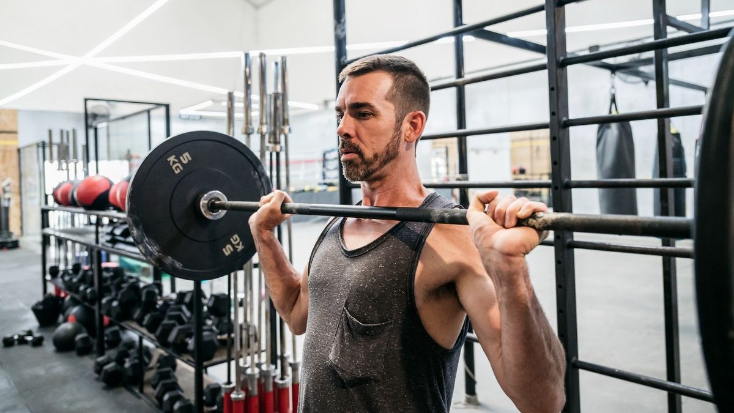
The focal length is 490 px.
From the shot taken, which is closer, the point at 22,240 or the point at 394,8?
the point at 394,8

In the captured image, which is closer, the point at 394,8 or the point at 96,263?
the point at 96,263

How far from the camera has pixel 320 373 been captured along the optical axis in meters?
1.09

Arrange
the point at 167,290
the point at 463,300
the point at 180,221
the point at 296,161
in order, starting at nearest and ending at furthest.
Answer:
1. the point at 463,300
2. the point at 180,221
3. the point at 167,290
4. the point at 296,161

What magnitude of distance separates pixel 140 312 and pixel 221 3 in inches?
230

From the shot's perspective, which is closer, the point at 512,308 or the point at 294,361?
the point at 512,308

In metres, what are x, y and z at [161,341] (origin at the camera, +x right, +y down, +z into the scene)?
(-1.18, 0.77, 2.81)

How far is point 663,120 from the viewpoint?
6.29 ft

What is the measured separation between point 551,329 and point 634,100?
8.65m

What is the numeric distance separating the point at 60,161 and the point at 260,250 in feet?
19.9

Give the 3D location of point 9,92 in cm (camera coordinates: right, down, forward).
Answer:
(-705, -224, 968)

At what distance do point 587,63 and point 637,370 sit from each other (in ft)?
7.14

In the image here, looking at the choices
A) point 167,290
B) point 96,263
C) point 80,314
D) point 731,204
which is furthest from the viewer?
point 167,290

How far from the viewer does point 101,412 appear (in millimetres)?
2887

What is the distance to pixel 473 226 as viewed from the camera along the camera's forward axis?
2.66 ft

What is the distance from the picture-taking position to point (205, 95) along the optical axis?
11.4m

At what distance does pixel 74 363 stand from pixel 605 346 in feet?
12.9

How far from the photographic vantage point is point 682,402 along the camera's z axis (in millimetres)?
2764

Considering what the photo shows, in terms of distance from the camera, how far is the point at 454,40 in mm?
2445

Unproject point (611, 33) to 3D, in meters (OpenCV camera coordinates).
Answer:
(3.59, -2.53, 7.19)

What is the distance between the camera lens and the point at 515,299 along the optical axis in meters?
0.78

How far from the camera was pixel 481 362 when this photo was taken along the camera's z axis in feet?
11.3

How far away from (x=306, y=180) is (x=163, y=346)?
12907 millimetres
